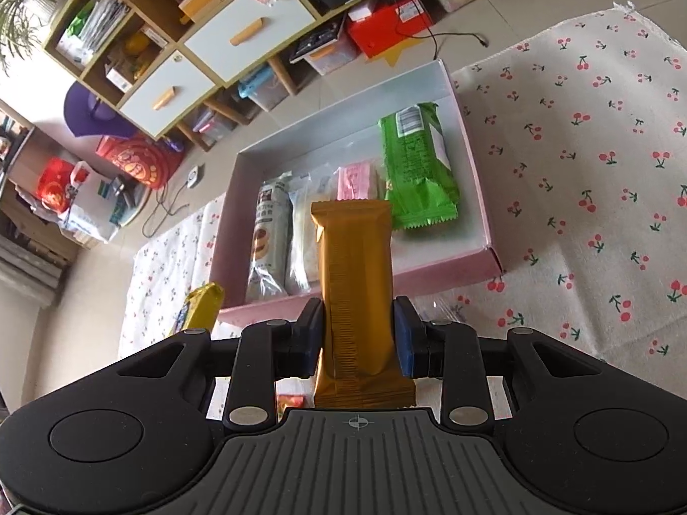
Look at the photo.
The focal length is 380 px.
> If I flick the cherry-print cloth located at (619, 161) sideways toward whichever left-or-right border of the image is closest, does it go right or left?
right
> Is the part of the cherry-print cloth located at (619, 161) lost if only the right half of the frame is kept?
no
